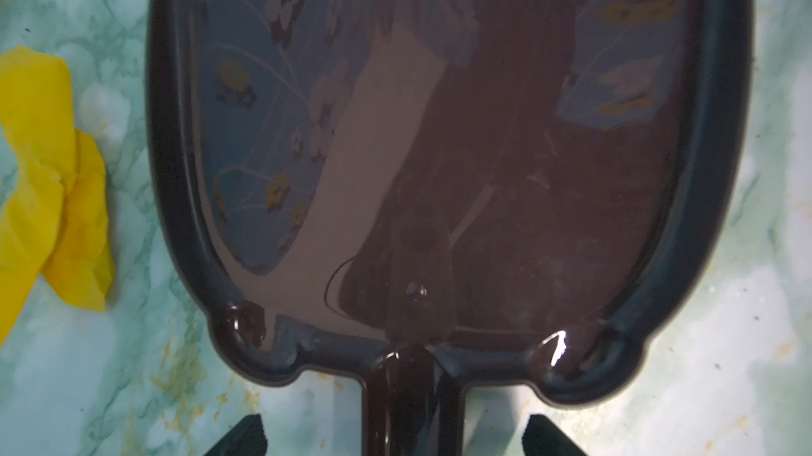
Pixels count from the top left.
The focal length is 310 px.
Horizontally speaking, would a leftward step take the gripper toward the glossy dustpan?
No.
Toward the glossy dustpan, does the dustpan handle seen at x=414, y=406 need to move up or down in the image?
up
